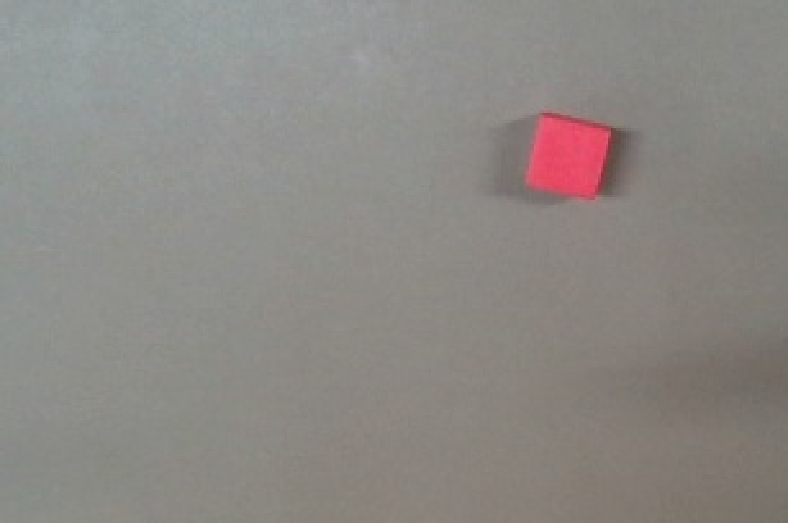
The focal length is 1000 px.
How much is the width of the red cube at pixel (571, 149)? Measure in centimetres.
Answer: About 3.6 cm
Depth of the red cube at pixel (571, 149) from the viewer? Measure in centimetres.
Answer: About 48.7 cm
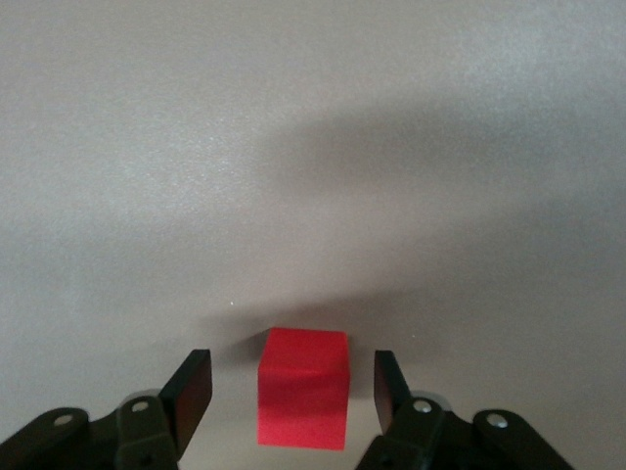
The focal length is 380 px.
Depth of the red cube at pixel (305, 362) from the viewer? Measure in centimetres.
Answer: About 14.5 cm
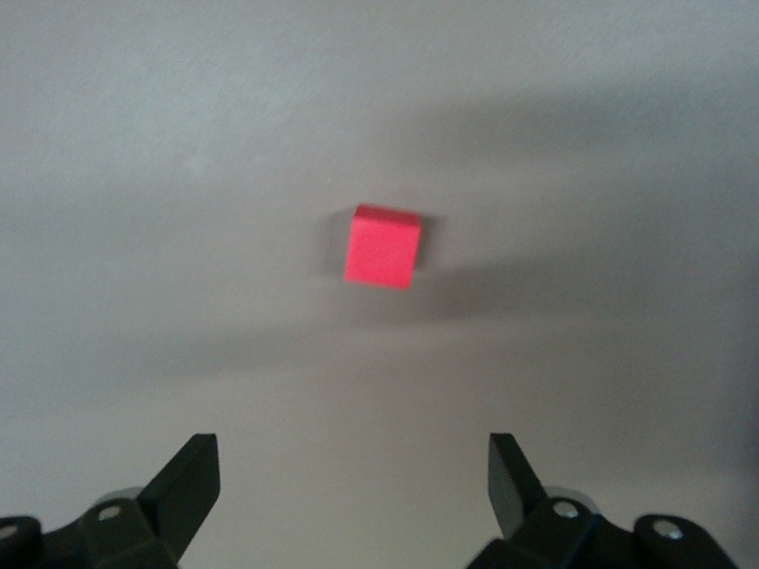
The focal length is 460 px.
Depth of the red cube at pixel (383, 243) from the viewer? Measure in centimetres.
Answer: About 24.1 cm
